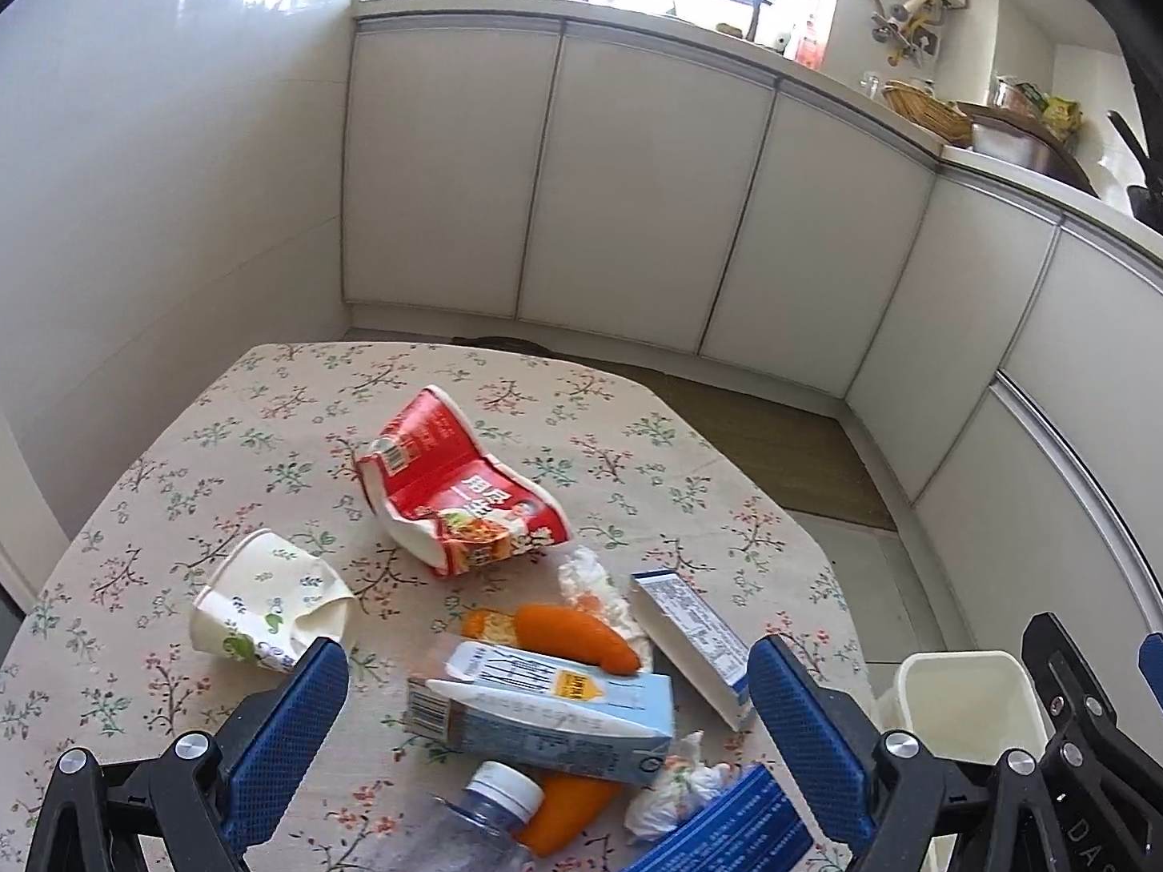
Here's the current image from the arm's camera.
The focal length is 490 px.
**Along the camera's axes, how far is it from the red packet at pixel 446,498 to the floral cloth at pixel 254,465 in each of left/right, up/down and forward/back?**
left 16.5 cm, up 2.7 cm, forward 2.8 cm

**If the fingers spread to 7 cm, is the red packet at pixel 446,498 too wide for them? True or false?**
true

